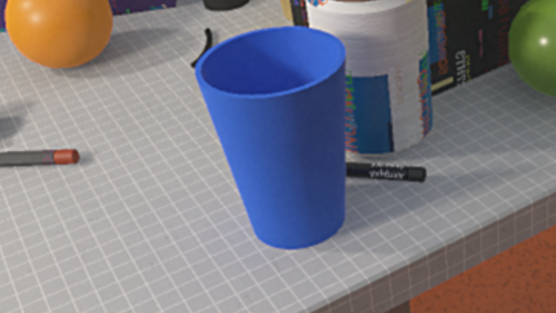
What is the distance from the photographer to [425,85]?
1.695 feet

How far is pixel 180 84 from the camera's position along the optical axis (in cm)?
65.9

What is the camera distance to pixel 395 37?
48.1 centimetres

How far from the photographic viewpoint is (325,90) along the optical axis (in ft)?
1.351

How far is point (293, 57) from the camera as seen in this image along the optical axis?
1.542ft

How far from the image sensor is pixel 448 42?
0.568m

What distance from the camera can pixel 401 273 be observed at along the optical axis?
447mm
